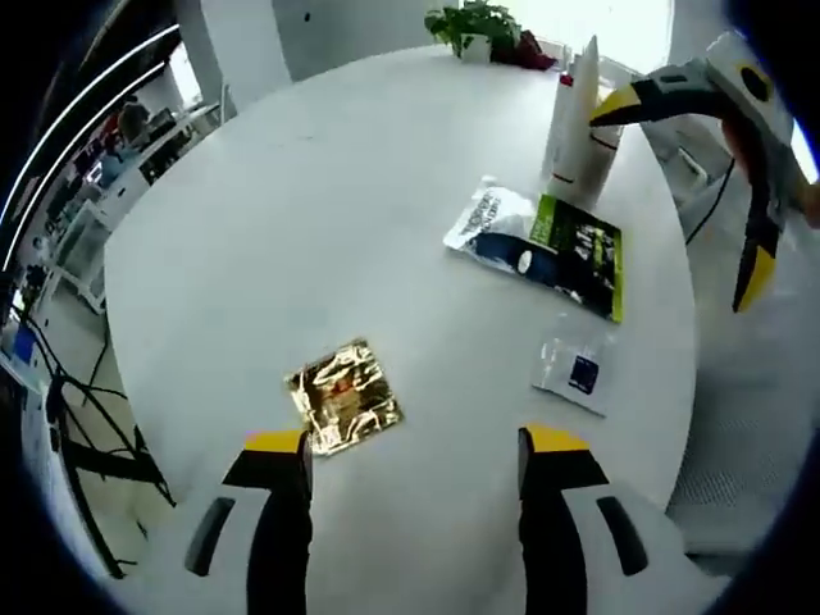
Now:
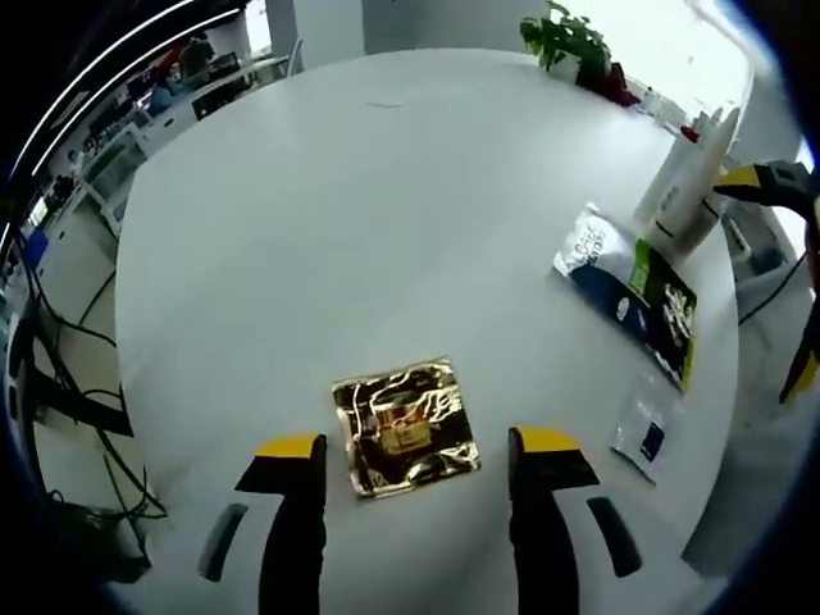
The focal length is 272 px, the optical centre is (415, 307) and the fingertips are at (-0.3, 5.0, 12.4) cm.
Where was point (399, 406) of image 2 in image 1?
[333, 380]
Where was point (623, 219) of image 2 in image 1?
[525, 181]
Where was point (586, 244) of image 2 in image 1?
[480, 214]
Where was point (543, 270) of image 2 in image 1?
[441, 248]
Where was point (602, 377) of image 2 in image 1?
[511, 325]
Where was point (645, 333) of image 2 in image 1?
[554, 278]
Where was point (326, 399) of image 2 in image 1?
[282, 387]
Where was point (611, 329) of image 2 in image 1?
[516, 283]
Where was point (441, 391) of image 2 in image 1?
[363, 363]
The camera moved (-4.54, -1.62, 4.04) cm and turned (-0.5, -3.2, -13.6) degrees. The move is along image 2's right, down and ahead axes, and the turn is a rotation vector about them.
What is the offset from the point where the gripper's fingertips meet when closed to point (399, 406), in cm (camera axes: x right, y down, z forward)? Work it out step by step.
In image 1: (333, 380)
Lens distortion: too large to triangulate
Estimated depth: about 12.9 cm
Right of the camera: about -0.8 cm
Down from the camera: about 4.9 cm
Offset = (right, down, depth) - fingertips = (-0.8, 4.9, 12.9) - (-0.3, 5.0, 12.4) = (-0.5, -0.1, 0.5) cm
Would the fingertips close on that exact spot? yes
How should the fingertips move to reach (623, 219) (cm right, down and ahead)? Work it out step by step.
In image 1: (525, 181)
Lens distortion: too large to triangulate
Estimated depth: about 20.7 cm
Right of the camera: about 21.2 cm
Down from the camera: about -8.9 cm
Offset = (right, down, depth) - fingertips = (21.2, -8.9, 20.7) - (-0.3, 5.0, 12.4) = (21.5, -13.9, 8.3) cm
Would the fingertips close on that exact spot? no
